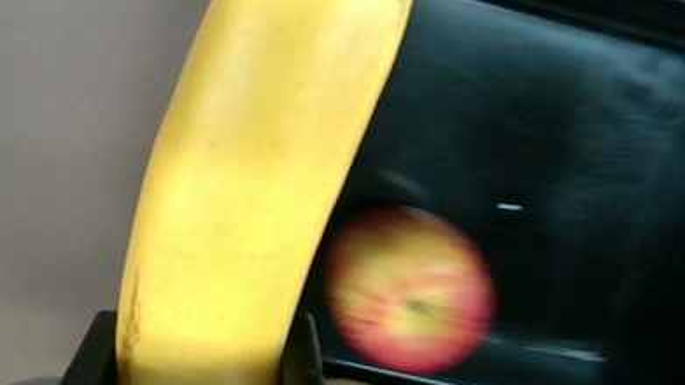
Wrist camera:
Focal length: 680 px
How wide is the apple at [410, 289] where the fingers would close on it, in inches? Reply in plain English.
The apple at [410, 289] is approximately 3.1 inches in width.
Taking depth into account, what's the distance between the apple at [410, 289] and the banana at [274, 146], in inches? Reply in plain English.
The apple at [410, 289] and the banana at [274, 146] are 8.2 inches apart.
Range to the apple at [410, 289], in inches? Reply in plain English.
In this image, the depth of the apple at [410, 289] is roughly 12.0 inches.
